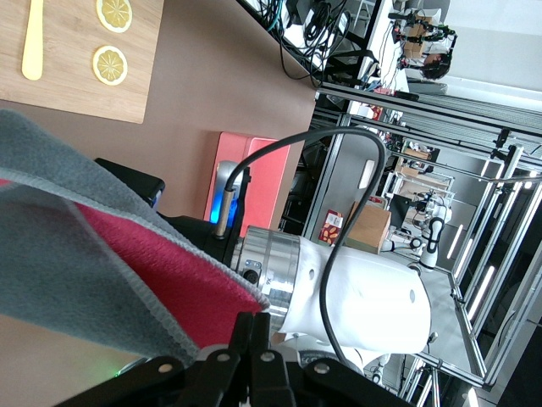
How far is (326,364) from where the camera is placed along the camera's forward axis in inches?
4.32

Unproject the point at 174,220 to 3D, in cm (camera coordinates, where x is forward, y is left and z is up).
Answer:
(29.6, 8.9, -1.2)

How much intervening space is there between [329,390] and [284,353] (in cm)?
3.4

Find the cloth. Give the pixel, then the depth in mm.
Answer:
(101, 253), 190 mm

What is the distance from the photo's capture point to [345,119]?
1.974m

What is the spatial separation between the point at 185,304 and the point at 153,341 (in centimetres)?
2.6

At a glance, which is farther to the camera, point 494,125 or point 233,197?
point 494,125

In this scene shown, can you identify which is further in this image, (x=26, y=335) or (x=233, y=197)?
(x=26, y=335)

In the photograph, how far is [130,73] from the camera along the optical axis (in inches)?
22.30

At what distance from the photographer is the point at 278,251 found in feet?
0.978

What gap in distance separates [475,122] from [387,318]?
126.0 cm

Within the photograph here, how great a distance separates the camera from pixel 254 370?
0.352ft

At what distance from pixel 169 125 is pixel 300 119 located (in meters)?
0.710

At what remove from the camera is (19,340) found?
1.823ft

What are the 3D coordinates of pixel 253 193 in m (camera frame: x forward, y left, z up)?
(1.053, 0.064, 0.043)

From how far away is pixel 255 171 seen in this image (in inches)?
40.68

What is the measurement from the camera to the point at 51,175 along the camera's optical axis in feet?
0.571

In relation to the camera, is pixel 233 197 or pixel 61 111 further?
pixel 61 111
